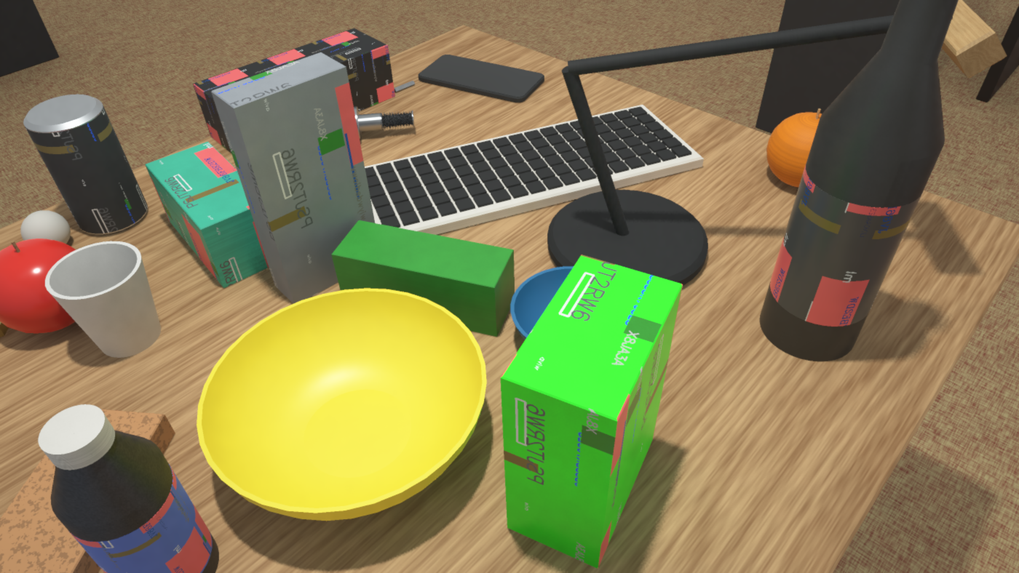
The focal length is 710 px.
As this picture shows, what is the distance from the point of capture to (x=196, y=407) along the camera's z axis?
1.779 feet

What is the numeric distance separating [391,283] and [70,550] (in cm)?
28.2

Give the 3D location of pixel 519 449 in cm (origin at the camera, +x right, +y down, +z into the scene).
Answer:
(0.5, 9.1, 39.6)

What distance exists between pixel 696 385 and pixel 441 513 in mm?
217

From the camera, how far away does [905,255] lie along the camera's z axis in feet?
2.15

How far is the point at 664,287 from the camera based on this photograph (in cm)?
40.8

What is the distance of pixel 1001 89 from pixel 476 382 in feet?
7.62

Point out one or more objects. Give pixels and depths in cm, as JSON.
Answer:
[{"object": "bowl", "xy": [342, 403], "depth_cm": 53.7}, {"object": "box", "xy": [209, 211], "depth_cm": 61.4}]

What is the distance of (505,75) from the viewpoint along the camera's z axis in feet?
3.04

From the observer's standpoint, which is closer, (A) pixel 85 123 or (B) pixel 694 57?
(B) pixel 694 57

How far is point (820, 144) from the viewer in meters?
0.47

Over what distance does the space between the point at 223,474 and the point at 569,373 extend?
0.744 feet

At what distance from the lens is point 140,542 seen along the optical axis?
1.246 feet

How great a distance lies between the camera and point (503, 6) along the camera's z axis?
2.71 meters

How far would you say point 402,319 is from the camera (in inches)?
21.89

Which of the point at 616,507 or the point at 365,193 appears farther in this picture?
the point at 365,193

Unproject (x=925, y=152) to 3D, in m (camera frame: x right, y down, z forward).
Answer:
(0.257, -0.083, 0.438)

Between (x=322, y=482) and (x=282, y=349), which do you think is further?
(x=282, y=349)
